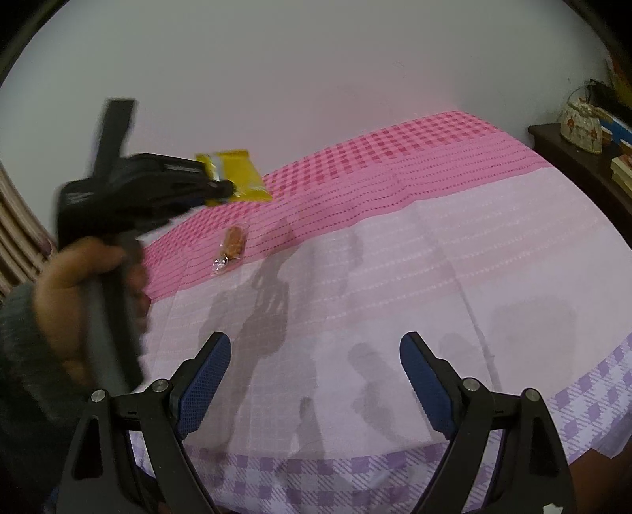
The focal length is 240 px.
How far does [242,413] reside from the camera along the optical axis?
0.19 metres

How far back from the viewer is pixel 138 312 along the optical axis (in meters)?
0.12

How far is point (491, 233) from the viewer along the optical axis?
0.635 ft

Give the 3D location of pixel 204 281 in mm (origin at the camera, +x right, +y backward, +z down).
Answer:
(-173, -356, 21)

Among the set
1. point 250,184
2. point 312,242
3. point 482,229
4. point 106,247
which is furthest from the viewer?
point 312,242

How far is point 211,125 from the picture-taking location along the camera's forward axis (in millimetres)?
440

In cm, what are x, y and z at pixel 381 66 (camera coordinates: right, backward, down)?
(13.4, -35.1, -40.5)

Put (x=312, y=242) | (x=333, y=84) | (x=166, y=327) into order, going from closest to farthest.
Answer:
(x=312, y=242), (x=166, y=327), (x=333, y=84)

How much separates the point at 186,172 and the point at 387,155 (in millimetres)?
330

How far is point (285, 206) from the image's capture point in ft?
1.28

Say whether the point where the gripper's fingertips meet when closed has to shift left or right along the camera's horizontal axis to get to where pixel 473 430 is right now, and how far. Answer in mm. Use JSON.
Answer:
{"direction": "right", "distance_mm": 43}

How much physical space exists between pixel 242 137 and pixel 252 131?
2.7cm

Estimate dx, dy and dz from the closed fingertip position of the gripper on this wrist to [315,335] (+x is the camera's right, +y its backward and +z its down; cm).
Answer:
(0.0, -8.5, 2.4)

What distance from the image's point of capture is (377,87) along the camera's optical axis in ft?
1.27

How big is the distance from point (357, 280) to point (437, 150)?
266 millimetres

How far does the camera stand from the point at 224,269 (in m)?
0.35

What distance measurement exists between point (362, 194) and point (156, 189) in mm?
264

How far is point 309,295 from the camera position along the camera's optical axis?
0.25 meters

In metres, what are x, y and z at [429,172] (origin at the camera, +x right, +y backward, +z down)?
(0.158, -0.292, -0.132)

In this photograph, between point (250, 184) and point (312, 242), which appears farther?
point (312, 242)

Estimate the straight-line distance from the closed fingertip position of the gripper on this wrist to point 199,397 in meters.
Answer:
0.07

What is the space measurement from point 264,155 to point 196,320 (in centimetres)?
38.7

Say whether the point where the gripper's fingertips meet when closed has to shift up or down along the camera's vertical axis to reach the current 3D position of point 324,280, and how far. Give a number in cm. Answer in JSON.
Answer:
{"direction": "up", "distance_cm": 2.4}

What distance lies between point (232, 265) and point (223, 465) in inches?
10.47

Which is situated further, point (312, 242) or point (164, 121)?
point (164, 121)

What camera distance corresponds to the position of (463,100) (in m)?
0.38

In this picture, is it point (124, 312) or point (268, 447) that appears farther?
point (268, 447)
